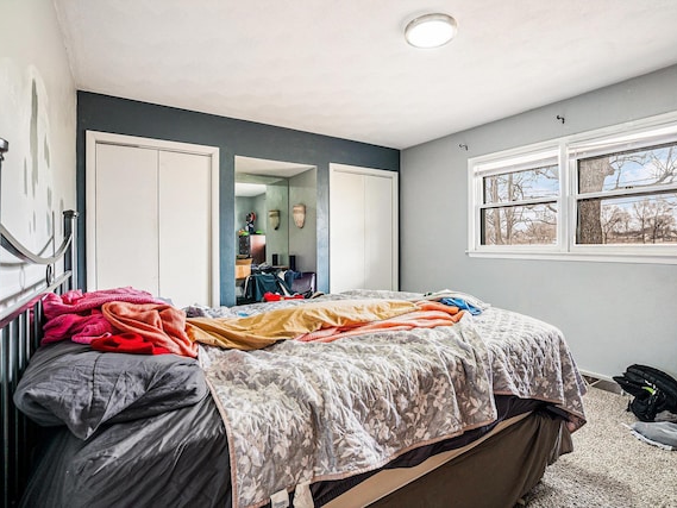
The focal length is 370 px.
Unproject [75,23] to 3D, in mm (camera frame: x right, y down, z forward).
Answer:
(-1542, -1357, 2208)

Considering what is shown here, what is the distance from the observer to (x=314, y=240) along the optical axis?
4489 mm

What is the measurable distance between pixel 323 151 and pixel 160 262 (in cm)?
220

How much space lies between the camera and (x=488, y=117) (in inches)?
147

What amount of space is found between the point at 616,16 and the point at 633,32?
29 cm

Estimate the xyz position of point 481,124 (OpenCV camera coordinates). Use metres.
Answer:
(1.57, -1.42, 3.96)

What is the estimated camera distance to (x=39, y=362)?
1.04 m

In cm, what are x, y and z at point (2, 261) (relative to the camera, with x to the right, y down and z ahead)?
(-91, 2, 103)

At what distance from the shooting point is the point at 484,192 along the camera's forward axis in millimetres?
4084

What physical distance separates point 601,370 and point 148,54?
433cm

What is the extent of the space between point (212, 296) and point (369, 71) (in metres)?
2.56

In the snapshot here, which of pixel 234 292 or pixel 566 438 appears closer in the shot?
pixel 566 438

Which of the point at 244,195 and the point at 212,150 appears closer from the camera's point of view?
the point at 212,150

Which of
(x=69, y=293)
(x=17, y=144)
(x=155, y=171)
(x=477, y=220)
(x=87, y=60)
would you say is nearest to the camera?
(x=17, y=144)

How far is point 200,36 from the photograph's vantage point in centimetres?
233

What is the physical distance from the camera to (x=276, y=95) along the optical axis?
3.25 m

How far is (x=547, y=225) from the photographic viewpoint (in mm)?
3542

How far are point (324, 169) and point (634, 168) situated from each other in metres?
3.05

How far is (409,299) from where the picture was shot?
2.47 m

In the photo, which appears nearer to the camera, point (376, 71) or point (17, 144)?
point (17, 144)

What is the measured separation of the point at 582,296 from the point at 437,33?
254 centimetres

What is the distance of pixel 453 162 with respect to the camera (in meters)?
4.31

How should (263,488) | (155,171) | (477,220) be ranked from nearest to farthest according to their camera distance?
(263,488)
(155,171)
(477,220)
